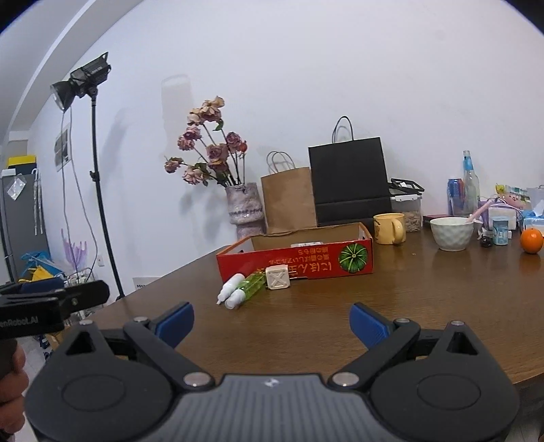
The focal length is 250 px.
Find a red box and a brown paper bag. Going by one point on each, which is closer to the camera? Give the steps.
Red box: pixel (344, 254), depth: about 46.8 cm
Brown paper bag: pixel (288, 194), depth: about 89.9 cm
Comparison: 46.8 < 89.9
Closer: red box
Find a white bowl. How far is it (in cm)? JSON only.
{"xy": [452, 232], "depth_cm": 46.2}
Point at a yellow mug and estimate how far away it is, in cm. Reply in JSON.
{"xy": [390, 231], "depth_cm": 63.7}
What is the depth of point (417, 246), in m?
0.577
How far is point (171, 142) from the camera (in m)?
1.091
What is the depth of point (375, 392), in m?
0.049
